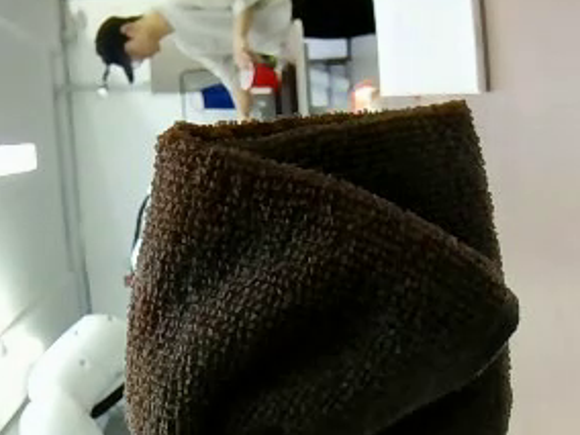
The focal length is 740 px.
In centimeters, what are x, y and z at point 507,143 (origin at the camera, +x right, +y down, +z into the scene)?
(20.3, -7.0, 67.4)

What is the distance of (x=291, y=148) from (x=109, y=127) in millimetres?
5720

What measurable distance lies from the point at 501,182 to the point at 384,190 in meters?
0.580

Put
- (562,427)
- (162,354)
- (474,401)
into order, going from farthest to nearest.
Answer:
1. (562,427)
2. (474,401)
3. (162,354)

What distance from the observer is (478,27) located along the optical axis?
0.699 meters

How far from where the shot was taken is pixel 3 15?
4456 mm

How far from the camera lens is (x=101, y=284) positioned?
18.423 ft

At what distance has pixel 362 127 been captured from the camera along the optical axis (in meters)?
0.144

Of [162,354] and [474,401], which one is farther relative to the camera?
[474,401]

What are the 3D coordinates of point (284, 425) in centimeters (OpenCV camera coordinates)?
(0.0, 3.7, 13.2)

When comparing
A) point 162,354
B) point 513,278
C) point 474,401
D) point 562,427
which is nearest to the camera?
point 162,354

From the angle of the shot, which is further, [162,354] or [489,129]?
[489,129]

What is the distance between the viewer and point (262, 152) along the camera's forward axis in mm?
138

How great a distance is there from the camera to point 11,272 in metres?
4.271

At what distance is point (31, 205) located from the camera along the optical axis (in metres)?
4.762

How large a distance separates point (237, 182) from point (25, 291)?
469.4 cm

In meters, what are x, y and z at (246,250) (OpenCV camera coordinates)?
(-0.008, 0.006, 0.130)

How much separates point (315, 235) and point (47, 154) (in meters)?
5.318

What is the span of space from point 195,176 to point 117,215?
5653 millimetres

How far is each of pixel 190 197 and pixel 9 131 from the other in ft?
15.381

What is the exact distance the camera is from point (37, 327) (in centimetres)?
463.4

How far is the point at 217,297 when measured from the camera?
0.130 metres
